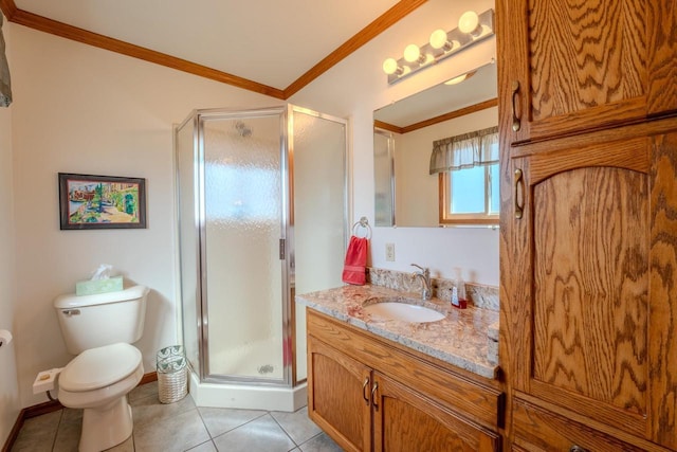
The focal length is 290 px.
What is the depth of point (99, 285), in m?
1.830
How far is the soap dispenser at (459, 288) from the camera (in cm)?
137.3
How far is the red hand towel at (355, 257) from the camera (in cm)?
189.0
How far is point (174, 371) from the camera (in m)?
1.956
